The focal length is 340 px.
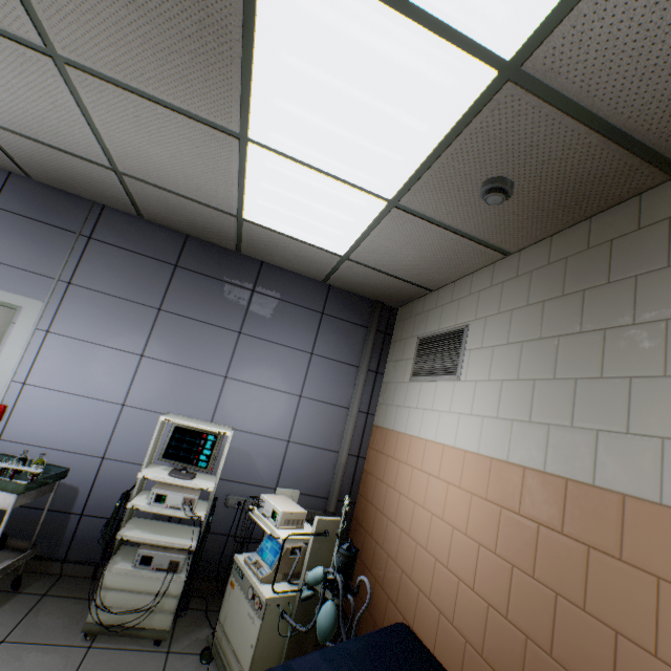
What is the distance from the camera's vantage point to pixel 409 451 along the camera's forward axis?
3.00 meters

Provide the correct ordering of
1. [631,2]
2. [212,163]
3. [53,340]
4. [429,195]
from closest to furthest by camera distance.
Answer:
[631,2], [429,195], [212,163], [53,340]

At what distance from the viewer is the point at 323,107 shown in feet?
5.44

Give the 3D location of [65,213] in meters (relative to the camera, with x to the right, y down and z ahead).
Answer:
(-2.63, -1.19, 3.27)

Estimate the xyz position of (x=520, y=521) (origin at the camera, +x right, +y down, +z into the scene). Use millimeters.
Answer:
(987, 992, 1789)

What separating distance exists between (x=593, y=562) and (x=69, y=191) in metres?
4.76

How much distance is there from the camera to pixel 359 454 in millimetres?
3775

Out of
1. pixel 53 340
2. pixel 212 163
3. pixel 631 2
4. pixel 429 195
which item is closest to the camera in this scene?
pixel 631 2

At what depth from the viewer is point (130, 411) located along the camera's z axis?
319cm

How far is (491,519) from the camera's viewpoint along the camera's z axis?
1.97 m

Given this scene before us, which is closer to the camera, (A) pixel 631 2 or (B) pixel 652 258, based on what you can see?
(A) pixel 631 2

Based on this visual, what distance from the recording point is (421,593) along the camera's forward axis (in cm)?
232

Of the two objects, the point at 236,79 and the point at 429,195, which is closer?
the point at 236,79

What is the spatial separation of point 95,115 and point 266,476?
10.7ft

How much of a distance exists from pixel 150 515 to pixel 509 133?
3950 millimetres

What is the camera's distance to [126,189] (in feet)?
9.79

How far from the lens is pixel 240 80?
1.63 metres

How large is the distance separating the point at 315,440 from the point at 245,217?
2361 millimetres

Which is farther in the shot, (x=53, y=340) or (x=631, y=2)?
(x=53, y=340)

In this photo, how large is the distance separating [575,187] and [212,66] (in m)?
1.90

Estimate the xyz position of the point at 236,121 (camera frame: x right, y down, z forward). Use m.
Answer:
(-0.56, -1.20, 1.88)

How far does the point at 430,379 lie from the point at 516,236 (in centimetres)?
135

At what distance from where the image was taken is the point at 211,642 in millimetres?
2354
